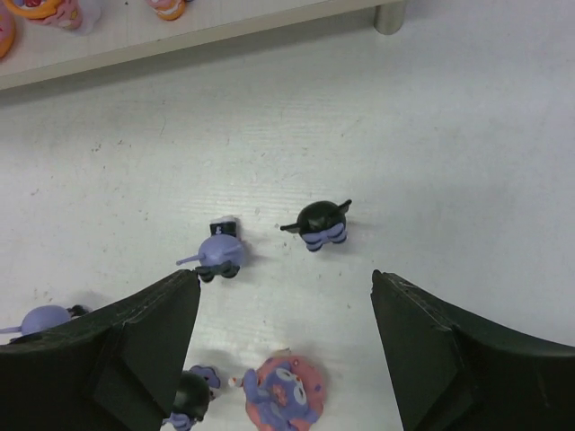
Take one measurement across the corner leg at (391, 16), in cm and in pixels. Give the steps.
Physical size ≈ 2.4 cm
Edge pixels: (375, 14), (403, 18)
Size in pixels = √((403 - 375)² + (18 - 14)²) = 28 px
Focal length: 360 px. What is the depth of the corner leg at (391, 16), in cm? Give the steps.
Distance = focal length × physical size / size in pixels = 360 × 2.4 / 28 = 30.9 cm
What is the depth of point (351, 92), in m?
0.307
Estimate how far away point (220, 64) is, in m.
0.334
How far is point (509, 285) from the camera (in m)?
0.262
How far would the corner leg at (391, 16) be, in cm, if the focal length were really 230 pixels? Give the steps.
Distance = focal length × physical size / size in pixels = 230 × 2.4 / 28 = 19.7 cm
